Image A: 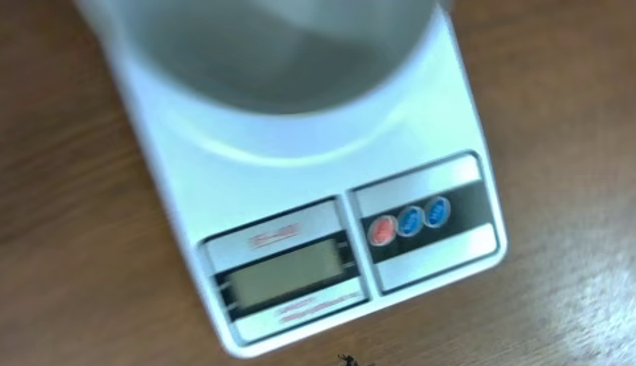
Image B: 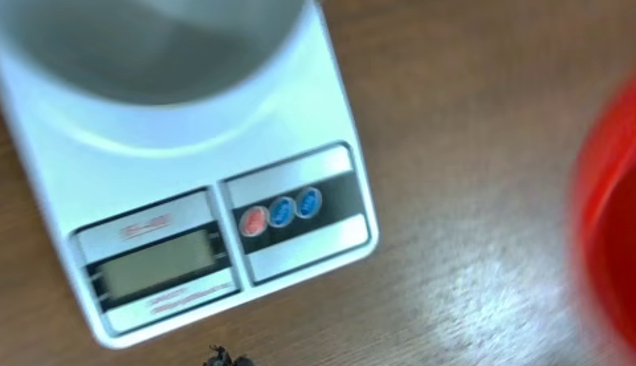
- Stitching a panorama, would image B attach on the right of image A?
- yes
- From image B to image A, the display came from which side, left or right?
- left
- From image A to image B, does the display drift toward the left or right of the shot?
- left
